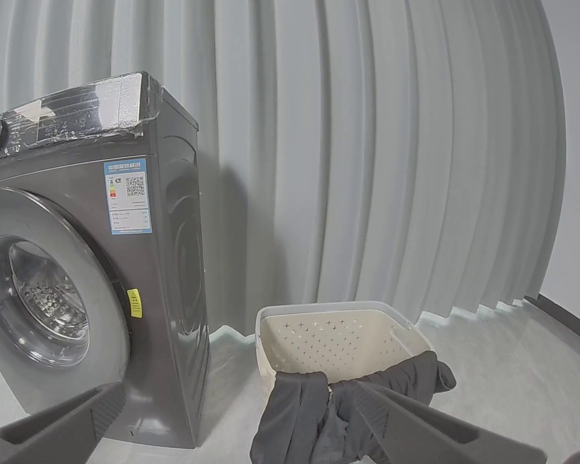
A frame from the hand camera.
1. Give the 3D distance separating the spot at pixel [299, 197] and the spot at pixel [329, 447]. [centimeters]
It's about 77.8cm.
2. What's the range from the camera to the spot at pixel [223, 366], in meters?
Depth: 0.821m.
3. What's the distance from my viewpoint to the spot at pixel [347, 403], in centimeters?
That's 40.3cm.
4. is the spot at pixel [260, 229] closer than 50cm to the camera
No
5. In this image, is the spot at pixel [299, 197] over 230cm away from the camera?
No
